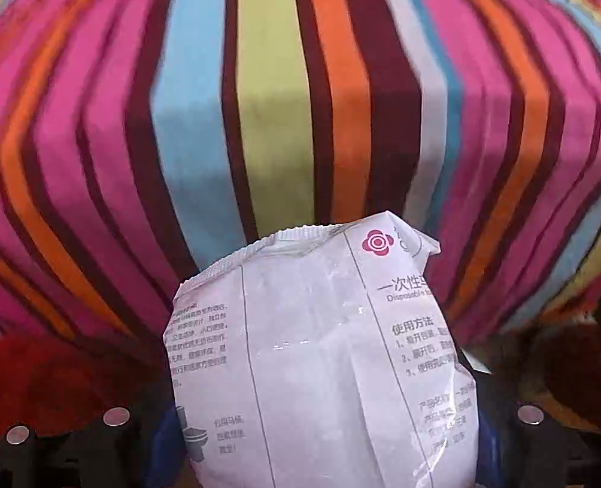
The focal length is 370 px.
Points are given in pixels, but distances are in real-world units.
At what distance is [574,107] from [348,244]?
0.159 metres

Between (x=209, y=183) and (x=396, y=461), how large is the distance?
0.136 metres

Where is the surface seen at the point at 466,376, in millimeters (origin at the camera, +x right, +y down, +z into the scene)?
(40, 33, 80)

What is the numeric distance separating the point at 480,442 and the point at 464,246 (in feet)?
0.546

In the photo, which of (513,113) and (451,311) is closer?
(513,113)

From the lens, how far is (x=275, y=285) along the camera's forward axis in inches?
3.75

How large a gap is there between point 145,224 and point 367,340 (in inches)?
5.35

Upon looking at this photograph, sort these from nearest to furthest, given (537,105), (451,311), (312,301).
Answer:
(312,301) < (537,105) < (451,311)

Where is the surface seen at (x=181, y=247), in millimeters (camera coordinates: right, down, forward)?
(-64, 2, 190)

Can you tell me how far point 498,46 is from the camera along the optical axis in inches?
6.05

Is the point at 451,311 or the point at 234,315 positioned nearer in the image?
the point at 234,315

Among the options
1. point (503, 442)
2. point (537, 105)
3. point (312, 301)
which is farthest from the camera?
point (537, 105)

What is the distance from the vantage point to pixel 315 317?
8.8cm

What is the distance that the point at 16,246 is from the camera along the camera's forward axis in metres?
0.176

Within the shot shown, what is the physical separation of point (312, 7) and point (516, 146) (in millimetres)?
127

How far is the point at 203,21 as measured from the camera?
0.162 meters

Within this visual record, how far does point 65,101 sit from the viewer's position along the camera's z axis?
148 mm

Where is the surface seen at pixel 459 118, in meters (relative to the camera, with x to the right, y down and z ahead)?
(0.072, -0.058, 0.150)

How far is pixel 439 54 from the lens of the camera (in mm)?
151

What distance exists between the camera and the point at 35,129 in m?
0.144

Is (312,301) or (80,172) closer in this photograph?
(312,301)

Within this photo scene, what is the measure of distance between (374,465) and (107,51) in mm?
214

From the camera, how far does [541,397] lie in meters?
0.470
